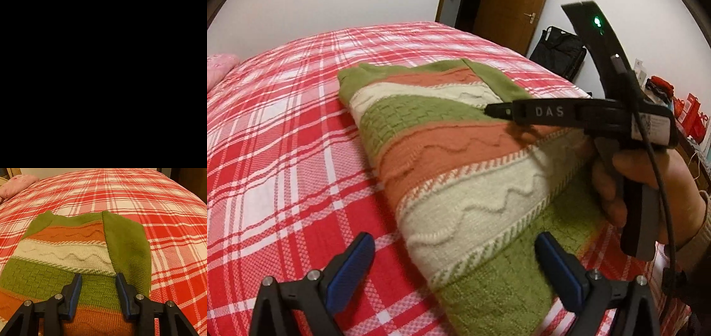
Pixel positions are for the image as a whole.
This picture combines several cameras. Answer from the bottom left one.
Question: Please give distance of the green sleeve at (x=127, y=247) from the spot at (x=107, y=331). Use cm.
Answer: Best guess: 9.7 centimetres.

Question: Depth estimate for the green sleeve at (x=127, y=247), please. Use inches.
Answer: Around 5.2 inches.

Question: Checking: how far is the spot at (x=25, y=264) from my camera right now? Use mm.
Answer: That's 114 millimetres.

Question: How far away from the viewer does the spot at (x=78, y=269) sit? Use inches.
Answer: Somewhere near 4.6 inches.

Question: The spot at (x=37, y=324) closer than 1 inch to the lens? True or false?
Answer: false

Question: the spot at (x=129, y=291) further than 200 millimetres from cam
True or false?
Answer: false

